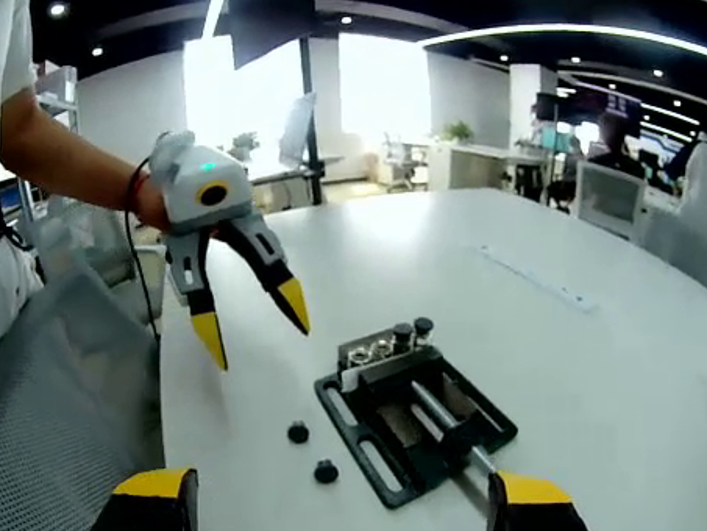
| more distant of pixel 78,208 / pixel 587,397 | Pixel 78,208 |
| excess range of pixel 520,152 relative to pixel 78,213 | 2.66 m |
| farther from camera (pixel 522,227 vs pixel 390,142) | Pixel 390,142 |
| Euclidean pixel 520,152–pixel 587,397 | 4.46 m |
